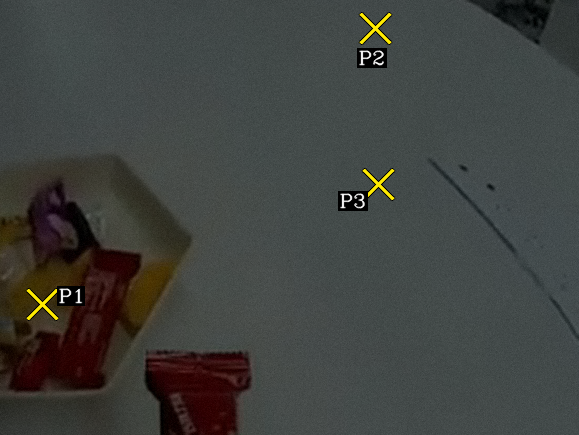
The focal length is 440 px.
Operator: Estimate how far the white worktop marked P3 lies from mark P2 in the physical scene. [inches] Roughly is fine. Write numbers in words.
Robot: Fifteen inches.
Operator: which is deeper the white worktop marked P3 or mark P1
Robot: The white worktop marked P3.
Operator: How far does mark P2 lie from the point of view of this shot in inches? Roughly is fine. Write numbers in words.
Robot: Twenty-six inches.
